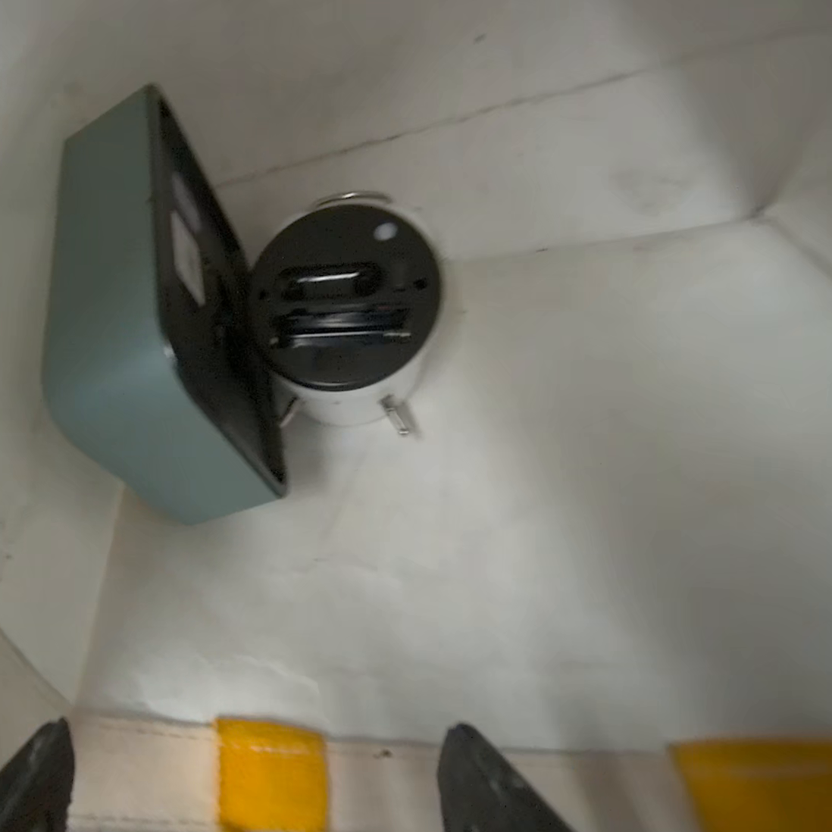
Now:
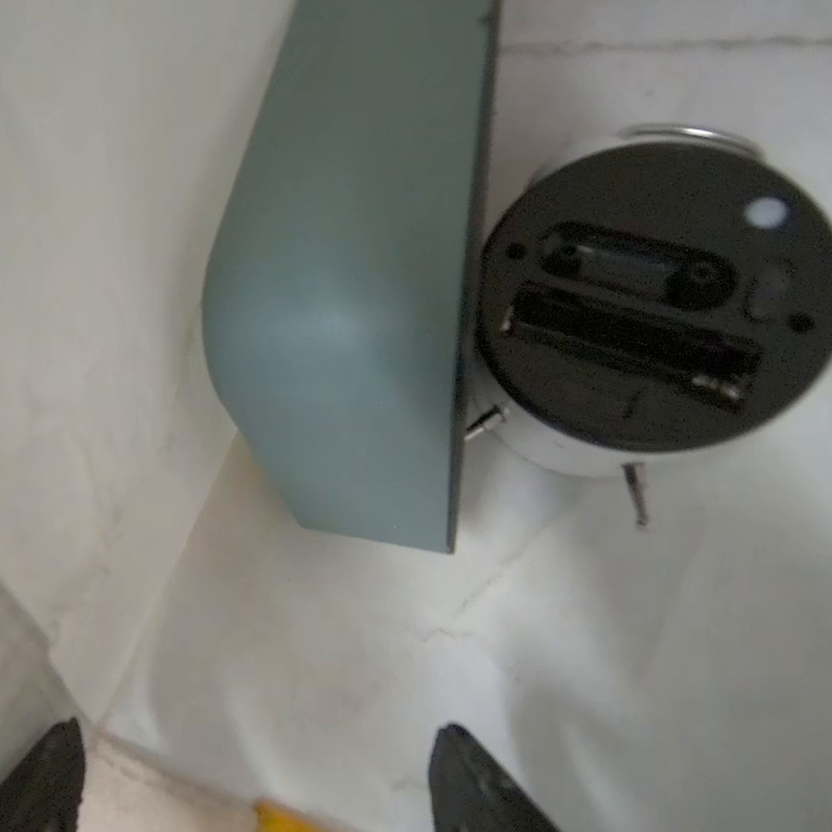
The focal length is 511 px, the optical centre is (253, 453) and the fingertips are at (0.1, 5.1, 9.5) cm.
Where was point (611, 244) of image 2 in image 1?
[315, 273]
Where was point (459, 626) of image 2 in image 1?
[326, 552]
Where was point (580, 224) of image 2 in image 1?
[293, 268]
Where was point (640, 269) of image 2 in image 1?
[335, 282]
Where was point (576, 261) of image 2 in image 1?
[300, 289]
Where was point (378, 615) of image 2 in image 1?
[269, 567]
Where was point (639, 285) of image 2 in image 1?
[338, 291]
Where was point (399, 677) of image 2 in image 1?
[295, 602]
